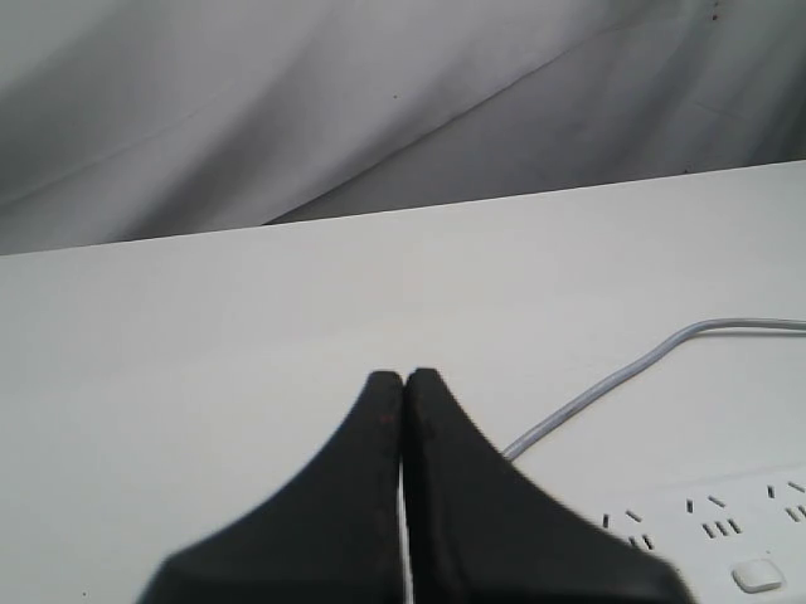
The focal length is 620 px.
Is the power strip located at [731, 519] higher or lower than the gripper's aim point in the wrist camera, and by what distance? 128 millimetres down
Which side of the fingers is the power strip located at [731, 519] on, and how far over? 145 millimetres to the right
